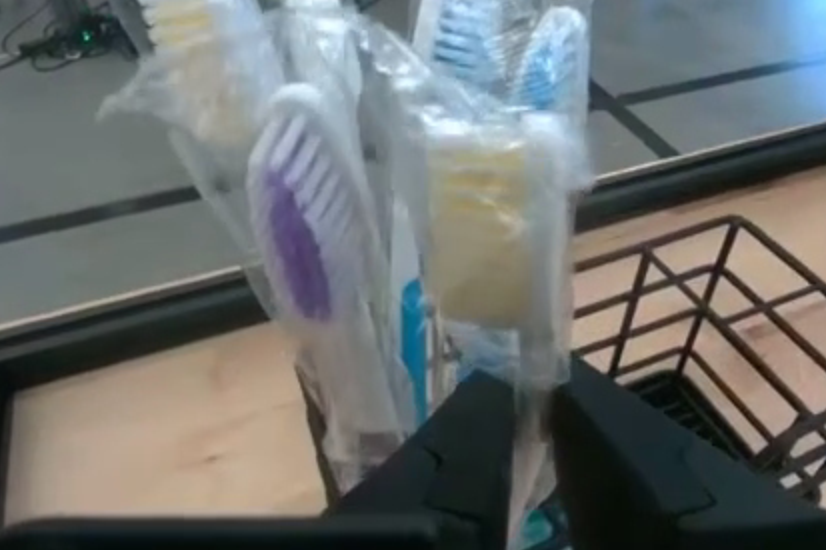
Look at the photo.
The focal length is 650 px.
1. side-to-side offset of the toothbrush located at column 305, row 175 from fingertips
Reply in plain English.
For the toothbrush located at column 305, row 175: 0.033 m left.
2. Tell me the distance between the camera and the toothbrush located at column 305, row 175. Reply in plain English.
It's 0.088 m away.
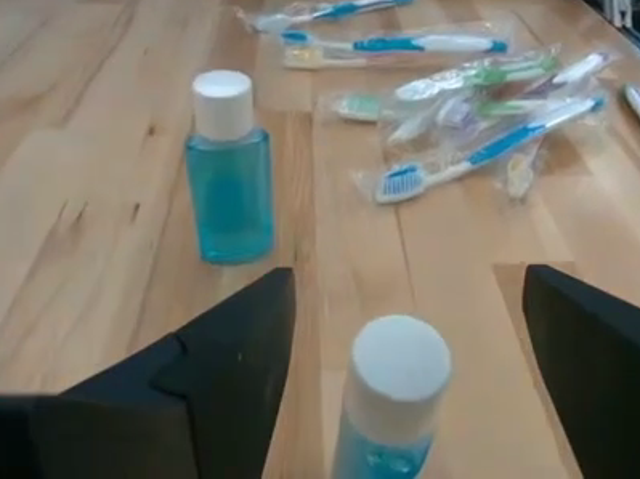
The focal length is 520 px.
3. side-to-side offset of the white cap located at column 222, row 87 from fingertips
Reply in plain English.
For the white cap located at column 222, row 87: 0.067 m left.
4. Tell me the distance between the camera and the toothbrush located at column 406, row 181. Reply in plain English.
It's 0.295 m away.
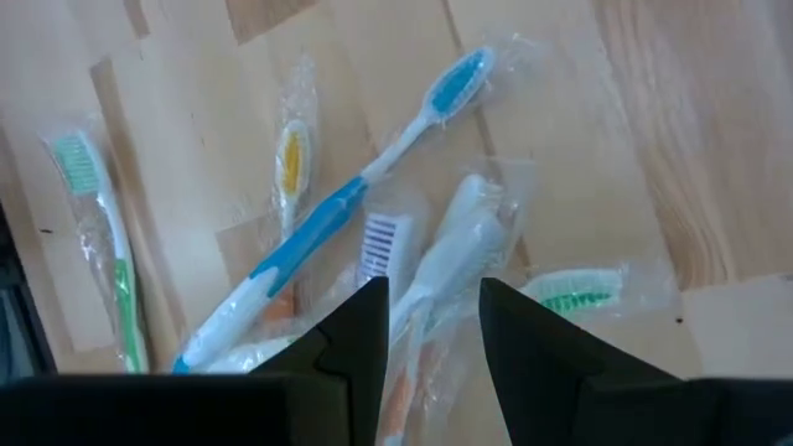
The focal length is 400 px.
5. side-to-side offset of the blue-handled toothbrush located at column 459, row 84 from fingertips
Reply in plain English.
For the blue-handled toothbrush located at column 459, row 84: 0.011 m right.
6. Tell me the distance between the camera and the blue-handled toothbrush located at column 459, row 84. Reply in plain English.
It's 0.139 m away.
